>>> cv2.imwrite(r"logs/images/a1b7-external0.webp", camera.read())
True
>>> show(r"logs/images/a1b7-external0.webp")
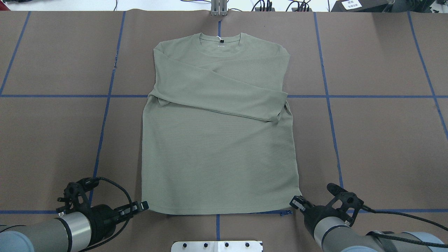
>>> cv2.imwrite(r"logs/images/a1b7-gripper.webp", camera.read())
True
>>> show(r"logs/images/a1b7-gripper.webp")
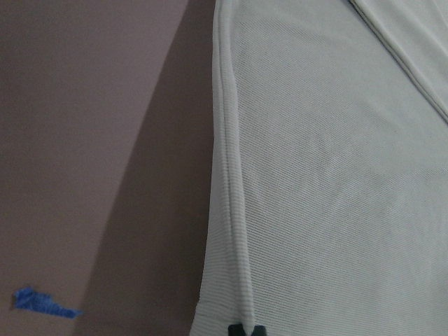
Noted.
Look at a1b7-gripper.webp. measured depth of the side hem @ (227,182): 192 mm
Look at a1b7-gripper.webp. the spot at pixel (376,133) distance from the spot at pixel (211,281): 268 mm
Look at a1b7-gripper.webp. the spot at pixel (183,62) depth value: 251 mm
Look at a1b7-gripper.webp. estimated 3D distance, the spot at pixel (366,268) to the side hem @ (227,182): 216 mm
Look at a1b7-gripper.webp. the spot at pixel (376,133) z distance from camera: 360 mm
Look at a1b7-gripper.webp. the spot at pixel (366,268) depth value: 327 mm
